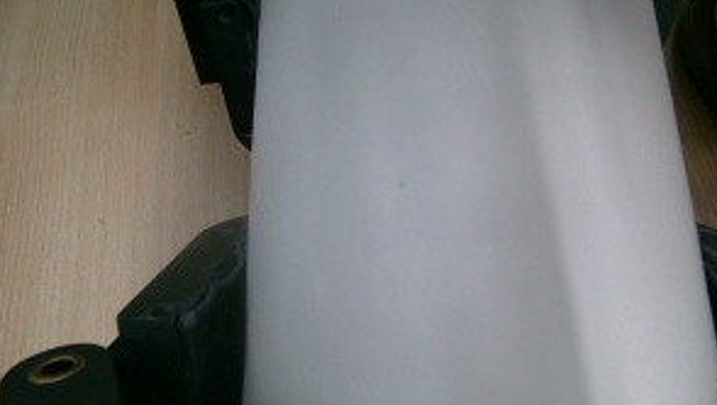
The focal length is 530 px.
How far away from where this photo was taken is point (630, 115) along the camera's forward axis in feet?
0.23

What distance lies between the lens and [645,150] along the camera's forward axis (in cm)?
6.9

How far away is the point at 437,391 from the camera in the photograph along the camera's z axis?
0.194 ft

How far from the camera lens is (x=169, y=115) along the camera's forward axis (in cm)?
20.6

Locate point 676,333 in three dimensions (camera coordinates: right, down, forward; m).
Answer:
(0.040, 0.016, 0.062)

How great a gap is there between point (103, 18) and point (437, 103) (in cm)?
21.1

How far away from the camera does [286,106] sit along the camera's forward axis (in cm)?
7.5

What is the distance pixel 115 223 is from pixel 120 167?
0.073ft

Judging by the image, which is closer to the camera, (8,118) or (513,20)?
(513,20)

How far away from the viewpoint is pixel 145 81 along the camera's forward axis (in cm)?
21.5

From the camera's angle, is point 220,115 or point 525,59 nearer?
point 525,59

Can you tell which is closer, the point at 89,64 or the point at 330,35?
the point at 330,35

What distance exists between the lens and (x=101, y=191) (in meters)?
0.20

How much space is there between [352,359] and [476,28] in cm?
4.5

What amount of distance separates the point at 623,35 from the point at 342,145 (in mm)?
43

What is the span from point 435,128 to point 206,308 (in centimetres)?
3.7

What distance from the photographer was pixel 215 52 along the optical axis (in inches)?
4.47

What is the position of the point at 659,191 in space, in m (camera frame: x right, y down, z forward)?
(0.041, -0.002, 0.068)

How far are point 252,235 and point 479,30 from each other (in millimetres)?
42

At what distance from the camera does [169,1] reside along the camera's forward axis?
0.759 ft

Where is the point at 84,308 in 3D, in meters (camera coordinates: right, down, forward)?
(-0.088, 0.034, 0.178)
